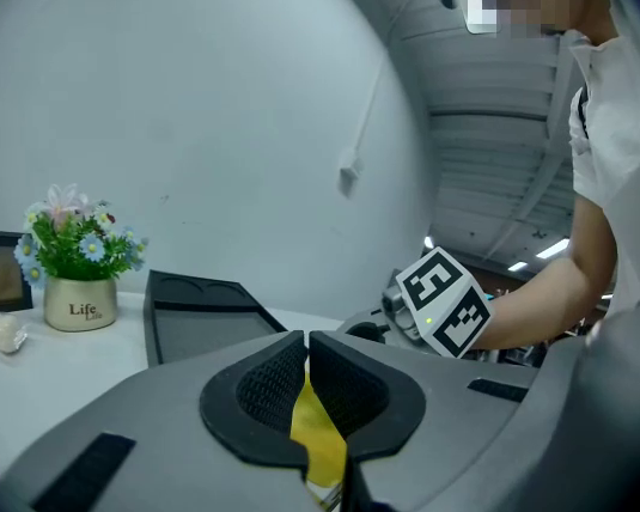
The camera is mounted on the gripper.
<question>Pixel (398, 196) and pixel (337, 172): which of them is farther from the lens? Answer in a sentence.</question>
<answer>Pixel (398, 196) is further away.</answer>
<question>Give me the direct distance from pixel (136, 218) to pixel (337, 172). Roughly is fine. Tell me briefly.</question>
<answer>Just about 64cm.</answer>
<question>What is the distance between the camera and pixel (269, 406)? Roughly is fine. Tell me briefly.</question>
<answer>Roughly 7cm.</answer>
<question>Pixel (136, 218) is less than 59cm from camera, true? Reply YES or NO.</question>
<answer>YES.</answer>
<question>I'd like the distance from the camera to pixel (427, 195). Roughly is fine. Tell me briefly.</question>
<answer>Estimated at 177cm.</answer>
